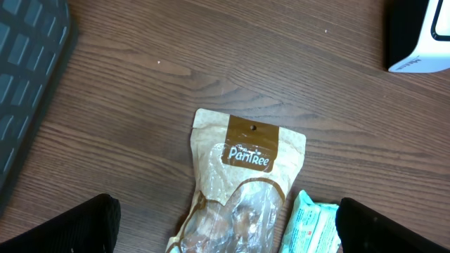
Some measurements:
Prompt: Pushed sideways the short way to the frame's border, which border does the teal packet at pixel (311, 237) hit, right or left?
Response: right

Prompt: Is less or more of the teal packet at pixel (311, 237) found on the photo's right half than on its left half?
Response: more

